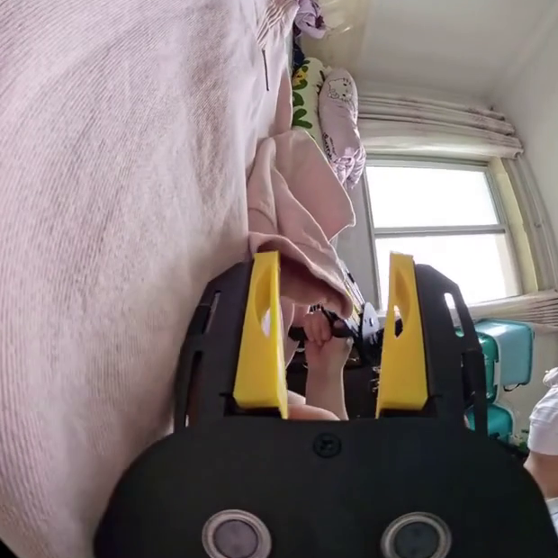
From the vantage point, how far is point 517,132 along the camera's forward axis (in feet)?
5.426

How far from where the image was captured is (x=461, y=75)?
1671 mm

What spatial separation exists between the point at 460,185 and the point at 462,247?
0.718 m

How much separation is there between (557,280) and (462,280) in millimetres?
1076

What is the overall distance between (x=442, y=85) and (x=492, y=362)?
2888 mm

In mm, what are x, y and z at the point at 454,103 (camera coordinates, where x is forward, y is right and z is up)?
(1898, 1903, 1977)

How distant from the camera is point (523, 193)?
5.564ft

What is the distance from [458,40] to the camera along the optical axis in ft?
4.260

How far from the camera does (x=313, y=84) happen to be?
1.391m

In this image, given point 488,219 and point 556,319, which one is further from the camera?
point 488,219

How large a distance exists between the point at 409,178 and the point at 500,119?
1.563 m

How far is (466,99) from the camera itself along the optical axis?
1.906m

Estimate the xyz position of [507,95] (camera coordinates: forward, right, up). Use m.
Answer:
(1.593, 2.592, 2.140)

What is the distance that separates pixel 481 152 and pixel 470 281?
1.383 metres

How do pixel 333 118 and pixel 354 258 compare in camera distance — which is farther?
pixel 354 258

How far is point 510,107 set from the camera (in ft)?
5.293

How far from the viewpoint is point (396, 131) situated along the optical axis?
1847mm

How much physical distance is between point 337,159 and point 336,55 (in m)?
1.430

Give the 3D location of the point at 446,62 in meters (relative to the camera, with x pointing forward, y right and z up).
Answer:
(1.586, 1.650, 2.270)

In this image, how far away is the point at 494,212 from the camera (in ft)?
6.387

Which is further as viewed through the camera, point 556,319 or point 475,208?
point 475,208
